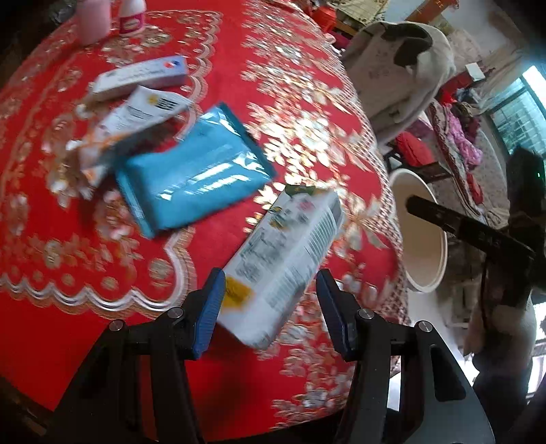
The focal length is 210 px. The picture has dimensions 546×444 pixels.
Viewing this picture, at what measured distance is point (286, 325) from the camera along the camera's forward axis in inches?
6.47

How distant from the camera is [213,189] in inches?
6.19

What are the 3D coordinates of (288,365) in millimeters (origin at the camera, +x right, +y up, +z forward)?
(16, -125, 154)

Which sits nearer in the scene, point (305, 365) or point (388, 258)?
point (305, 365)

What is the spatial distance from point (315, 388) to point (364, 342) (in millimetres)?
148

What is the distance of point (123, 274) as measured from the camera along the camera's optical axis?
0.431 ft

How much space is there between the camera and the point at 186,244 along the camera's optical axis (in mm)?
156

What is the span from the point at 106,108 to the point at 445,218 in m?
0.352

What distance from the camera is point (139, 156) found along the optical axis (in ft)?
0.452

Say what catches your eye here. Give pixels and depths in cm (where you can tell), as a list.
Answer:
- red tablecloth (68, 324)
- white box (143, 75): 15.8 cm
- white wrapper (137, 116): 15.2 cm
- blue packet (195, 178): 14.9 cm

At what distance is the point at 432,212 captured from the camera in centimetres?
14.4

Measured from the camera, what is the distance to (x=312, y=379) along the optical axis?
0.514 ft

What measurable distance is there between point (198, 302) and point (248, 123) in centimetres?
18.7

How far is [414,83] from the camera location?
44.5cm

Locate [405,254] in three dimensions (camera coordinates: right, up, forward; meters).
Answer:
(0.375, -0.088, 0.495)

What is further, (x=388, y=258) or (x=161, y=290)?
(x=388, y=258)

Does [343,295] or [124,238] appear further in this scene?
[124,238]

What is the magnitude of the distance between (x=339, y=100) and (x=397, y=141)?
4.051ft
